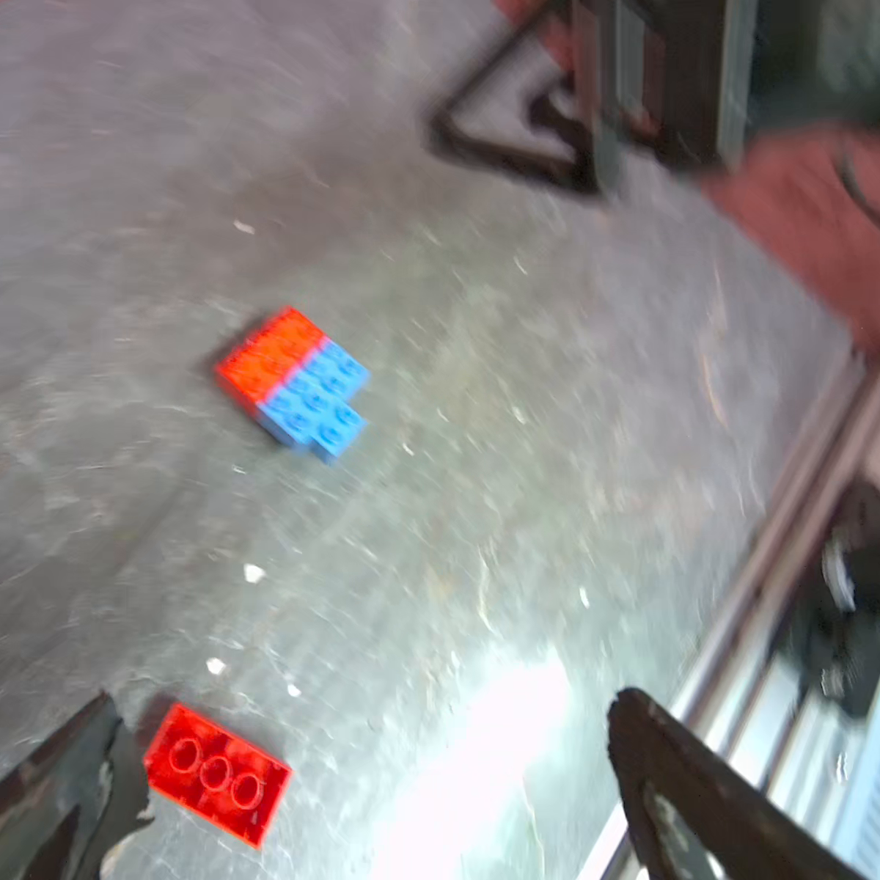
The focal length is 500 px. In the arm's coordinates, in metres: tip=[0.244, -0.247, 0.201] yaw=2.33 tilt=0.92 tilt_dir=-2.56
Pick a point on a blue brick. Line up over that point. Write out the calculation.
Blue brick: pixel (340, 429)
Spot straight below the gripper: (289, 693)
Error right in the picture: about 0.021 m
Error up in the picture: about 0.138 m
Picture right, in the arm's axes = (cos(yaw), sin(yaw)) = (cos(2.33), sin(2.33)) = (-0.688, 0.725)
Picture up, in the arm's axes = (-sin(yaw), cos(yaw)) = (-0.725, -0.688)
Move = error right * picture right + error up * picture up = 0.021 * (-0.688, 0.725) + 0.138 * (-0.725, -0.688) = (-0.114, -0.080) m
Goal = tip + move = (0.244, -0.247) + (-0.114, -0.080) = (0.130, -0.327) m
Distance to move = sqrt((-0.114)^2 + (-0.080)^2) = 0.139 m
Already lined up (within 0.02 m)? 0.139 >= 0.02, so no
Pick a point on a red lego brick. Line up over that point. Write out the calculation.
Red lego brick: pixel (208, 768)
Spot straight below the gripper: (289, 693)
Error right in the picture: about -0.037 m
Error up in the picture: about -0.029 m
Picture right, in the arm's axes = (cos(yaw), sin(yaw)) = (cos(2.33), sin(2.33)) = (-0.688, 0.725)
Picture up, in the arm's axes = (-sin(yaw), cos(yaw)) = (-0.725, -0.688)
Move = error right * picture right + error up * picture up = -0.037 * (-0.688, 0.725) + (-0.029) * (-0.725, -0.688) = (0.046, -0.007) m
Goal = tip + move = (0.244, -0.247) + (0.046, -0.007) = (0.290, -0.254) m
Distance to move = sqrt(0.046^2 + (-0.007)^2) = 0.047 m
Already lined up (within 0.02 m)? 0.047 >= 0.02, so no
